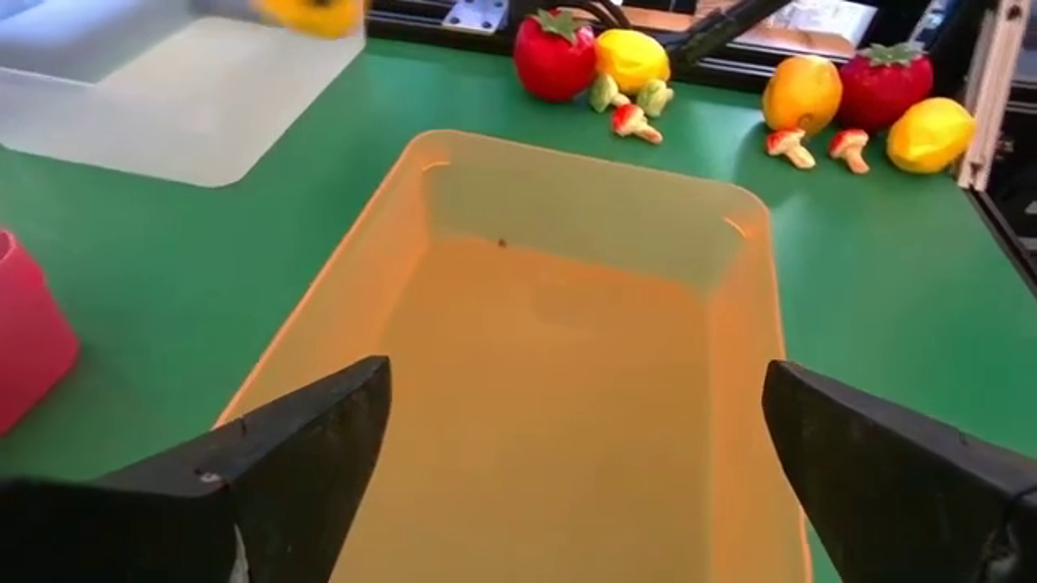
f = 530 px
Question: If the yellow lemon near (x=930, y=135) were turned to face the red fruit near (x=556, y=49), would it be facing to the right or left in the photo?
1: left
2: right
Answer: 1: left

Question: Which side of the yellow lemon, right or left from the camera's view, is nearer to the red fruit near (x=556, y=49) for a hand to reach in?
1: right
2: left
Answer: 2: left

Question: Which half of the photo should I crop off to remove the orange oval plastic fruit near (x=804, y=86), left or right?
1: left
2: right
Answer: 2: right

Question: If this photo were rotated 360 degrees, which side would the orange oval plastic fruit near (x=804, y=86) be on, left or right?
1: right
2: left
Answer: 1: right

